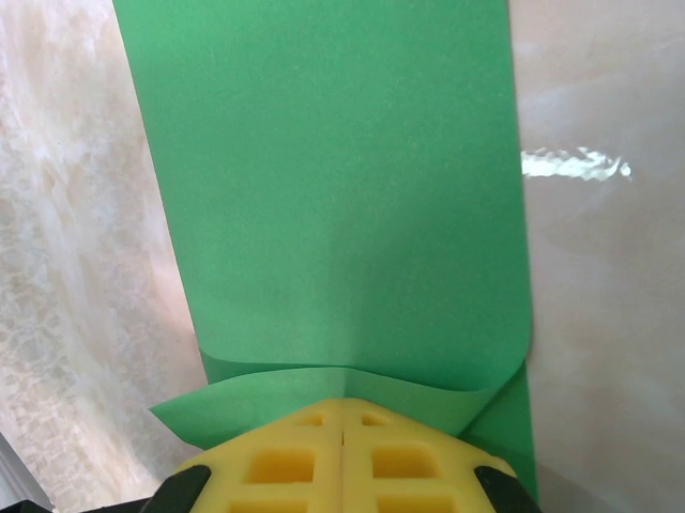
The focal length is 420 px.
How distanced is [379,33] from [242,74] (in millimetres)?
35

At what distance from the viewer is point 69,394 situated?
0.23 meters

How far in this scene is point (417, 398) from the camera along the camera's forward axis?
0.08 meters

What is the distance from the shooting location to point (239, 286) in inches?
4.28

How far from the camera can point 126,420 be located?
0.606 feet

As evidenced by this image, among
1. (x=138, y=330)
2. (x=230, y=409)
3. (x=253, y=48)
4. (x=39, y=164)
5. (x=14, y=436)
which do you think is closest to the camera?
(x=253, y=48)

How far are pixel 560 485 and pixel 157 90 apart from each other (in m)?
0.13

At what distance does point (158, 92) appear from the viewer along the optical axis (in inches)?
4.39

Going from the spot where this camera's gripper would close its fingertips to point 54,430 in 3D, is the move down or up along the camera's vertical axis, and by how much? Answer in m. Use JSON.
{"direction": "down", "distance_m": 0.076}

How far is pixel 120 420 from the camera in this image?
0.622ft

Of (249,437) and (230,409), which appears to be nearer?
(249,437)

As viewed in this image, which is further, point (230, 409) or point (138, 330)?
point (138, 330)

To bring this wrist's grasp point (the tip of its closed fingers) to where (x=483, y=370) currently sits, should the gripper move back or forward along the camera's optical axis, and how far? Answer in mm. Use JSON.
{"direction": "back", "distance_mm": 22}

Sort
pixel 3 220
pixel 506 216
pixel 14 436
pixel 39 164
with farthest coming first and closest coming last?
1. pixel 14 436
2. pixel 3 220
3. pixel 39 164
4. pixel 506 216

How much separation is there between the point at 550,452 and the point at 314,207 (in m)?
0.06

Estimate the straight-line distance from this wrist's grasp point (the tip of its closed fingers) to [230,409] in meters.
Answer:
0.04

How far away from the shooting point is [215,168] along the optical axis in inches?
4.08

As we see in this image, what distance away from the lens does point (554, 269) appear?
6.1cm

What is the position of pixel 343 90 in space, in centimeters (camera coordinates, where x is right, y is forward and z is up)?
(0.0, 7.6, 3.1)

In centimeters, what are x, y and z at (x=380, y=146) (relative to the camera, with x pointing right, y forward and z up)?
(0.7, 7.4, 2.0)

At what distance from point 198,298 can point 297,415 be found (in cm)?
5.6

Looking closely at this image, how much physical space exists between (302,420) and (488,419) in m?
0.03

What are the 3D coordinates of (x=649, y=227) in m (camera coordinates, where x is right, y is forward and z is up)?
(0.039, 0.052, 0.004)

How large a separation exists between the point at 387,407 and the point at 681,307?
2.09 inches

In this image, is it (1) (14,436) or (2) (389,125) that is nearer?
(2) (389,125)

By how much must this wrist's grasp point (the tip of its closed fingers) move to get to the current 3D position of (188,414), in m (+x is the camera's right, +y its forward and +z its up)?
(-0.047, 0.033, -0.011)

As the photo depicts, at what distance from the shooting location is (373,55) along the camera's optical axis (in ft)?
0.23
